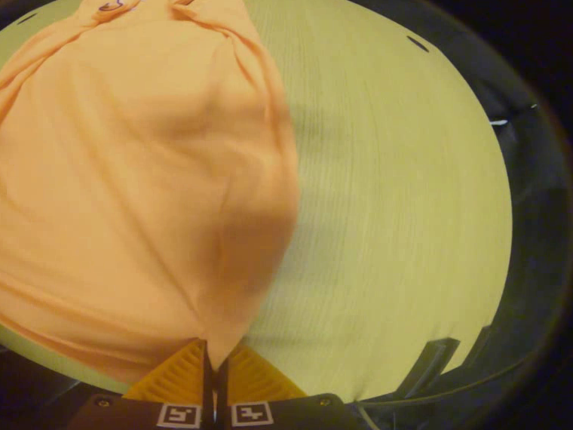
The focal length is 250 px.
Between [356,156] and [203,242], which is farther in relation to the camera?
[356,156]

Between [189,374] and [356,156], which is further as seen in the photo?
[356,156]

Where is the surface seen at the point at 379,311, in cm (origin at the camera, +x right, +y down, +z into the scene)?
(6.6, 6.7, 14.0)

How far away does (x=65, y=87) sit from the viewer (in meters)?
0.09

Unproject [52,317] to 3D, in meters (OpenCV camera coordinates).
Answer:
(-0.134, 0.069, 0.079)

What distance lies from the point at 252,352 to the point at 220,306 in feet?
0.11

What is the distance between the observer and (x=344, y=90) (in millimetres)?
157

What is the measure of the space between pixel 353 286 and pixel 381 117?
0.448 feet

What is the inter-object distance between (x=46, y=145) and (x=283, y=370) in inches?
8.60

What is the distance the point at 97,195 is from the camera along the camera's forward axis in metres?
0.10

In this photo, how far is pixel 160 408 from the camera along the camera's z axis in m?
0.05

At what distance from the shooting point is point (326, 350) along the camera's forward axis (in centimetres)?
12.7

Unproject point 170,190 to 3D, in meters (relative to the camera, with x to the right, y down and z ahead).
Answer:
(-0.056, -0.015, 0.109)

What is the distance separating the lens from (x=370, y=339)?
13.7cm

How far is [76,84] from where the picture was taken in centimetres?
9.4

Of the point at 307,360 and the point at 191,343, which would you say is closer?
the point at 191,343

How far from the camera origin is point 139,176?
0.10m

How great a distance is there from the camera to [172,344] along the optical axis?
0.10 metres

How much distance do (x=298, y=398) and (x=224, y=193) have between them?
0.356ft

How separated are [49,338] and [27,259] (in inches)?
2.51

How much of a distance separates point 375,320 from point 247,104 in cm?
16.7
